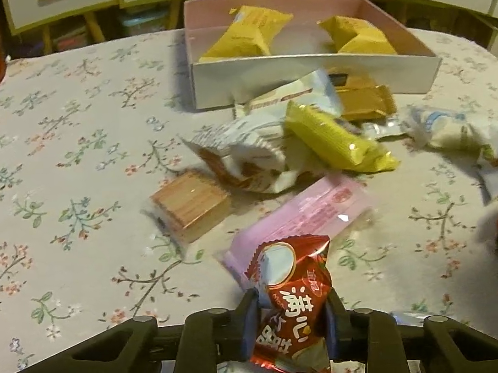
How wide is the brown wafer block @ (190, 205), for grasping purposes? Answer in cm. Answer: 4.4 cm
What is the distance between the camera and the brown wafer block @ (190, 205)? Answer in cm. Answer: 20.1 cm
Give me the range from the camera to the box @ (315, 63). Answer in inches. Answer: 11.0 in
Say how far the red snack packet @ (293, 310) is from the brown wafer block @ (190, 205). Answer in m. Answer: 0.108 m
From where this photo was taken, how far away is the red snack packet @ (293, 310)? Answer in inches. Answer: 4.8 in
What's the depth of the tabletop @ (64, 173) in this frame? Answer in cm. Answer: 23.3 cm
